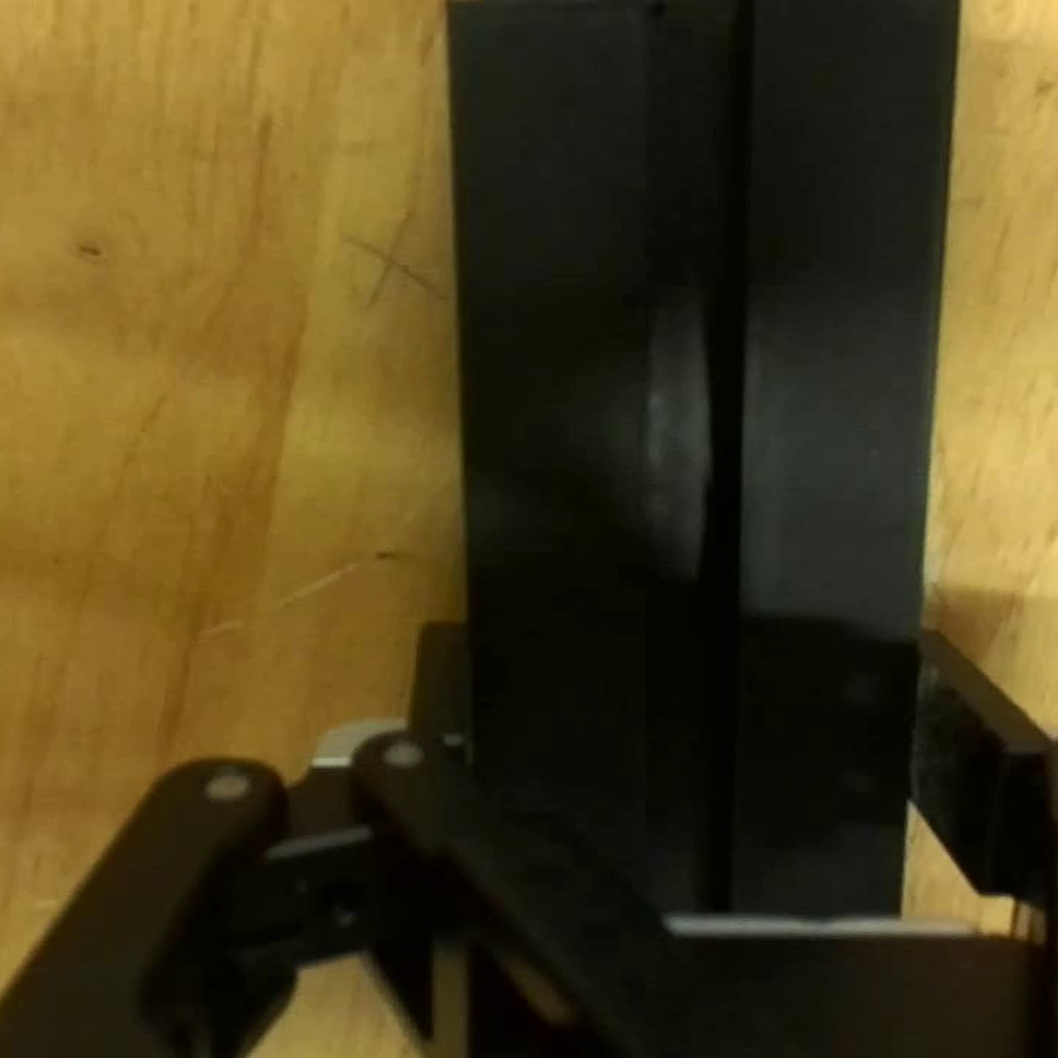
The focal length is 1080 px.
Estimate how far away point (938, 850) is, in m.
0.181
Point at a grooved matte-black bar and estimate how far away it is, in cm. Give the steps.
Position in the image: (855, 56)
Opposite edges: (742, 453), (929, 458)
Size in the image = sqrt((929 - 742)^2 + (458 - 453)^2) = 187 px
Real size ≈ 2.5 cm
Depth = focal length * real size / size in the image = 1080 * 2.5 / 187 = 14.4 cm
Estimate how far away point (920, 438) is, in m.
0.141
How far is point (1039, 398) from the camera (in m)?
0.169
